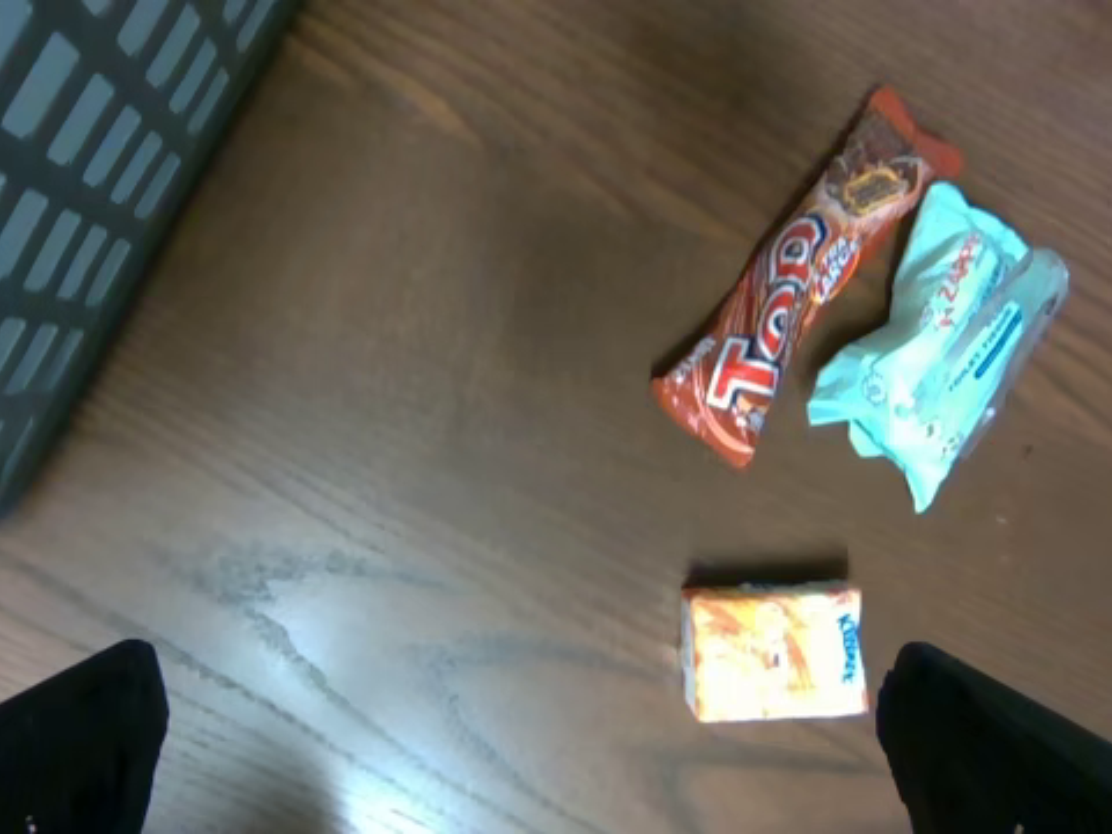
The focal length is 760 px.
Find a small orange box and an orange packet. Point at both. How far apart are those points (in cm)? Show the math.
Small orange box: at (774, 663), depth ≈ 30.7 cm
Orange packet: at (717, 390), depth ≈ 31.4 cm
Offset across the image ≈ 11.4 cm
Depth offset = 31.4 - 30.7 = 0.7 cm
Distance = √(offset across the image² + depth offset²) = √(11.4² + 0.7²) = 11.4 cm
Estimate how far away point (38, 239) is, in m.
0.218
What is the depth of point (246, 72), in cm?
30.0
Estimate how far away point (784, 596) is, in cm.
31.2
